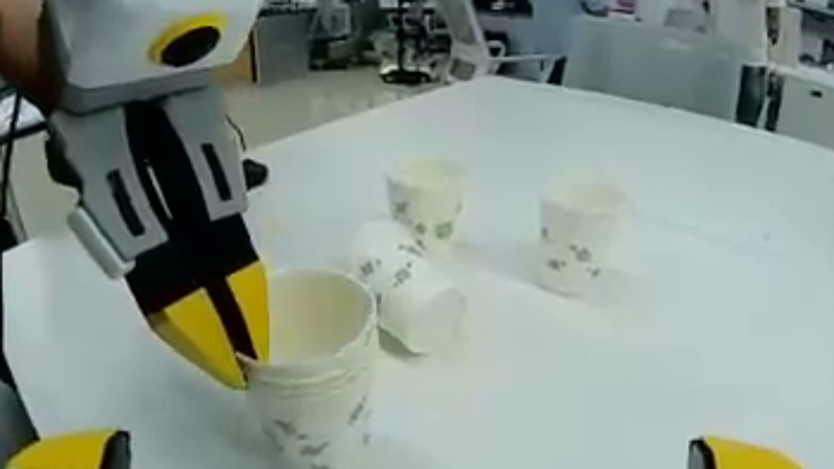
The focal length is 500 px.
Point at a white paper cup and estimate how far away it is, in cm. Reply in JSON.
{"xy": [427, 189], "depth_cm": 41.3}
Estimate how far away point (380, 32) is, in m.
5.50
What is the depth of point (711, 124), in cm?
92.1
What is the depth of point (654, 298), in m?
0.39
